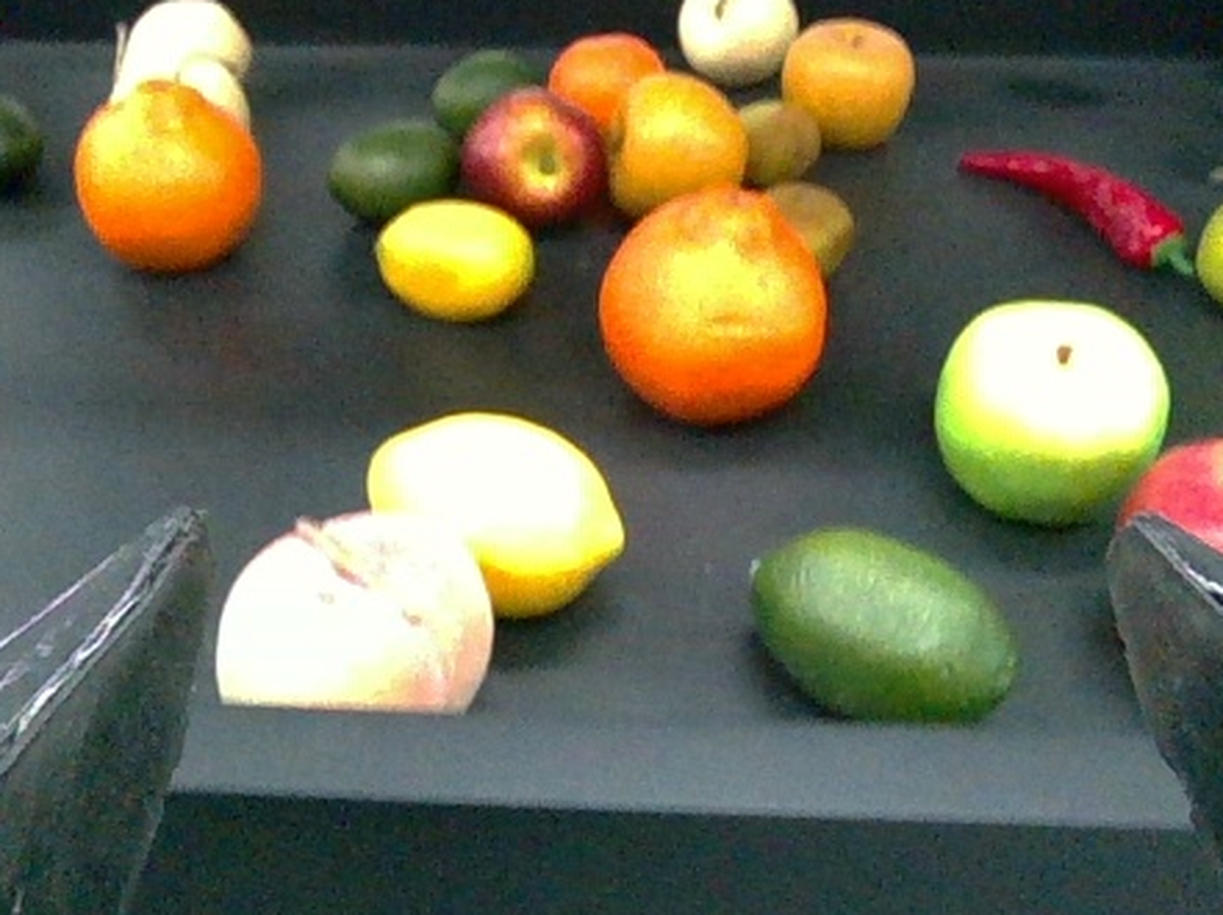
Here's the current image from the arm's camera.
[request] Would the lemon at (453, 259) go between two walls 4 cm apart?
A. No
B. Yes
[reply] A
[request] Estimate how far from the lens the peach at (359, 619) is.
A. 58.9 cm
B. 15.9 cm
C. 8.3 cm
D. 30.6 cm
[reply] D
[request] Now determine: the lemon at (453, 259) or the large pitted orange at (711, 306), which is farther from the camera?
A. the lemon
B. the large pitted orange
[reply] A
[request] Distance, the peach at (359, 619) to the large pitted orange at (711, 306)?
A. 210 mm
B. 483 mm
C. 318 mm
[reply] A
